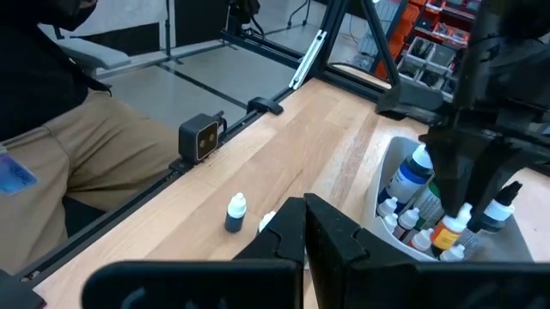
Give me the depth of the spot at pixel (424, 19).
77.6in.
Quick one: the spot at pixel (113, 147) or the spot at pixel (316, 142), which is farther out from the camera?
The spot at pixel (113, 147).
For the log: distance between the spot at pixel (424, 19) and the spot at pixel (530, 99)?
85.9in.
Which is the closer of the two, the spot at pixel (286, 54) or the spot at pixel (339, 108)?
The spot at pixel (339, 108).
